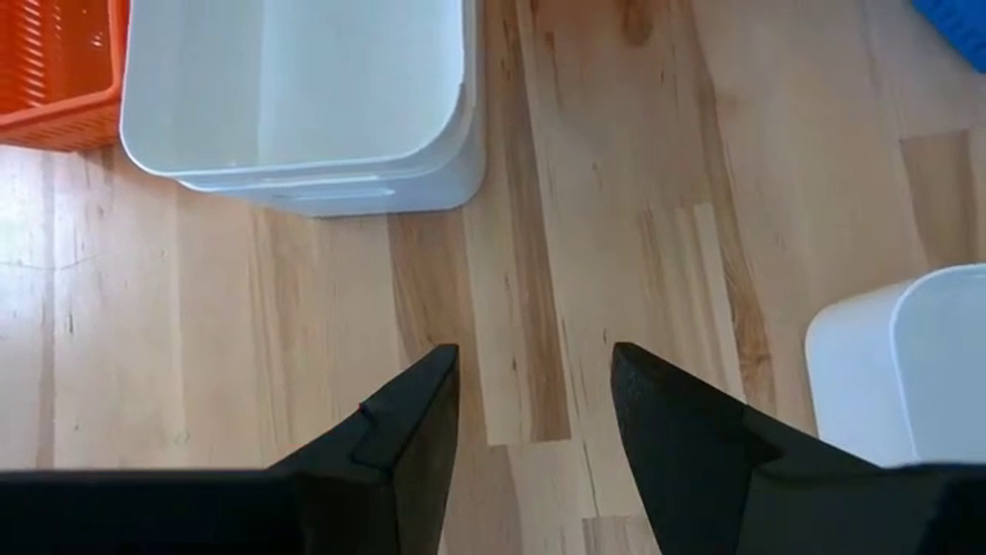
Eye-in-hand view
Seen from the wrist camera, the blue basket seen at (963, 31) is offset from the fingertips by 21.7cm right.
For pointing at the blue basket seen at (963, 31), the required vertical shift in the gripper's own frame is up.
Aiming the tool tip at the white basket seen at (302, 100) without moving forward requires 13.0cm left and 5.6cm up.
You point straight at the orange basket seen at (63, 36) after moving 29.9cm left and 9.7cm up.
